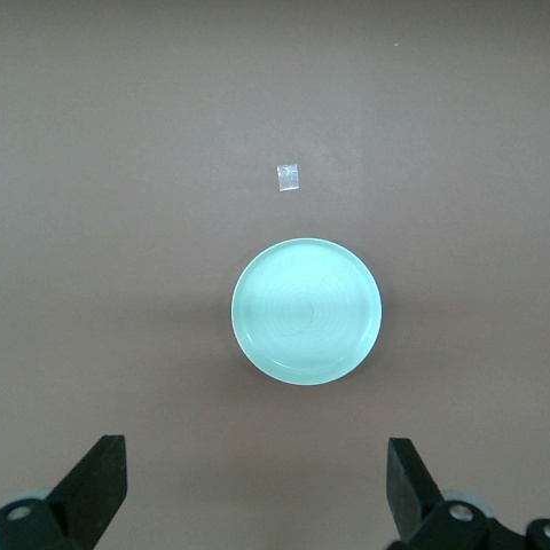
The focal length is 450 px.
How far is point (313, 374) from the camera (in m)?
0.563
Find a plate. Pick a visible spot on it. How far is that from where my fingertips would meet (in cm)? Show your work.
Where the fingertips would meet: pixel (258, 447), depth ≈ 16.4 cm
Plate: pixel (307, 306), depth ≈ 55.9 cm
Ahead = object depth − fingertip depth = 55.9 − 16.4 = 39.5 cm
Right of the fingertips ≈ 3.7 cm
Down from the fingertips ≈ -2.9 cm
Total distance = √(ahead² + right² + down²) = √(39.5² + 3.7² + (-2.9)²) = 39.8 cm
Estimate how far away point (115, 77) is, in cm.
52.8
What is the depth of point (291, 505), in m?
0.597
